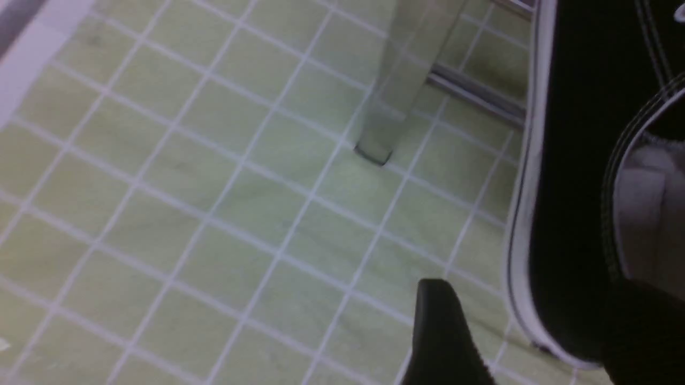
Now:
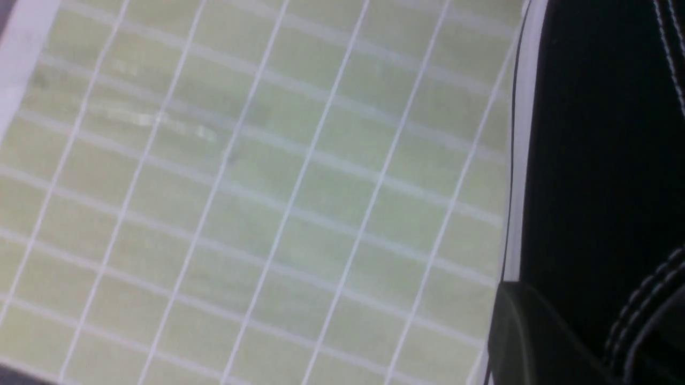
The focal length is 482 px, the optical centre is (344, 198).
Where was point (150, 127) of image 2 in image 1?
out of view
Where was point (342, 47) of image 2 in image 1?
[239, 314]
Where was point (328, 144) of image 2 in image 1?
out of view
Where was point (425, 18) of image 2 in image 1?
[331, 290]
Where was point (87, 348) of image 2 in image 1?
out of view
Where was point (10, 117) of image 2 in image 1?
out of view
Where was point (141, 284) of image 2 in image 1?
out of view
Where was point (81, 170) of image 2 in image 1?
out of view
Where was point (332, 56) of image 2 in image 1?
[226, 323]
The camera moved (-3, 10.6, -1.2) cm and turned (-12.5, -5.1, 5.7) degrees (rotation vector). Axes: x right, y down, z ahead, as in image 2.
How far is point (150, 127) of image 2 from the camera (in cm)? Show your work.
Match in image 1: out of view, so can't triangulate
Depth: about 30.9 cm
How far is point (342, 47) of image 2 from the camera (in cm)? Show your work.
Match in image 1: (239, 314)
Lens distortion: small
Without the rotation = (239, 314) rotated by (12.5, 5.1, -5.7) degrees = (292, 213)
Disparity in y = 213 - 47 = 166 px
Pixels from centre = 213 - 198 = 15 px
Depth = (focal length * move down - pixels from centre * move ahead) / disparity = (482 * 10.6 - 15 * (-1.2)) / 166 = (5109.2 - (-18)) / 166 = 5127.2 / 166 = 30.9 cm
